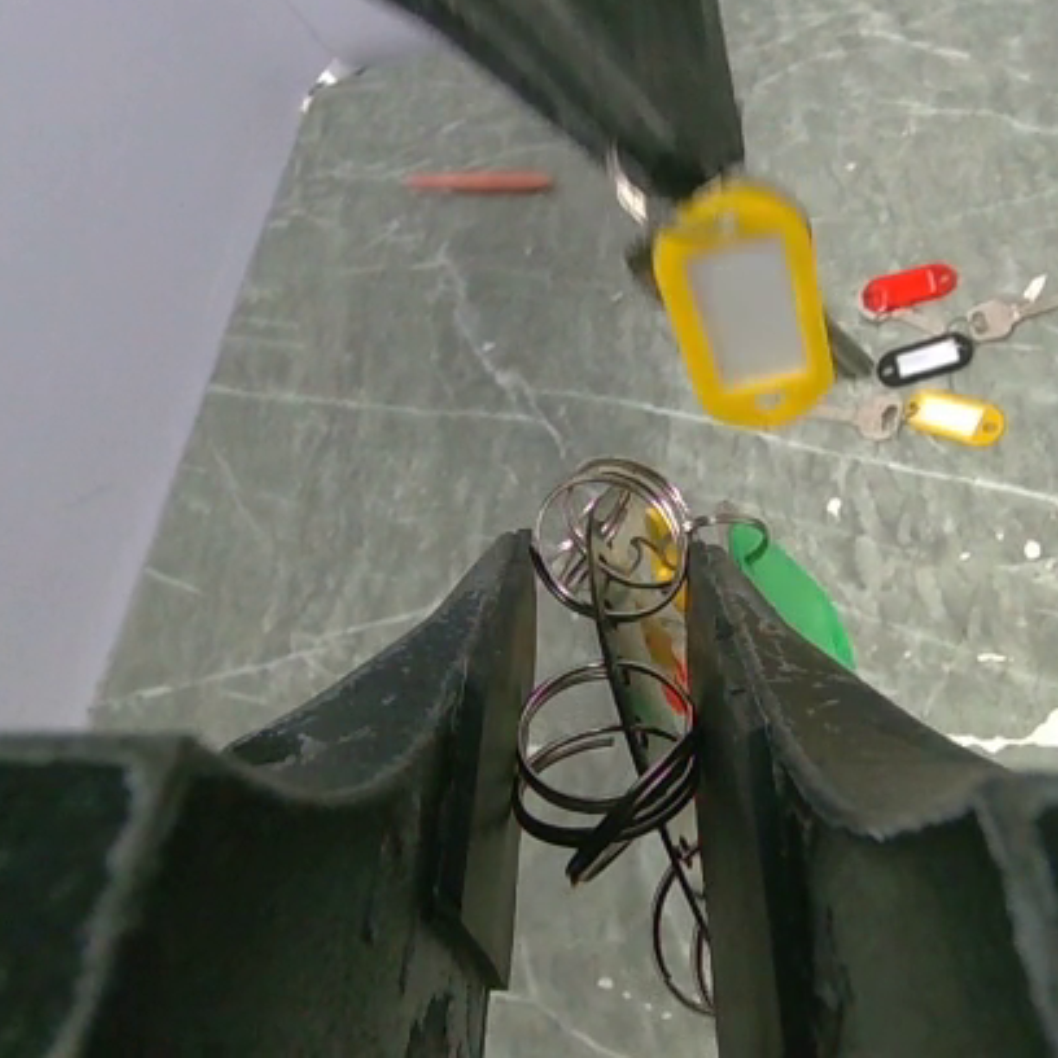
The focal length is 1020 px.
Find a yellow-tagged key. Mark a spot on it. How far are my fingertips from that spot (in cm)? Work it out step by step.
Where the fingertips would meet: at (636, 570), depth ≈ 14.9 cm
Yellow-tagged key: at (737, 247), depth ≈ 13.7 cm
Ahead = object depth - fingertip depth = 13.7 - 14.9 = -1.2 cm
Right of the fingertips ≈ 1.4 cm
Down from the fingertips ≈ -4.5 cm
Distance = √(ahead² + right² + down²) = √((-1.2)² + 1.4² + (-4.5)²) = 4.9 cm
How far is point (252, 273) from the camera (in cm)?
82.5
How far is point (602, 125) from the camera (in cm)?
13.3
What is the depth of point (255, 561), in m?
0.657
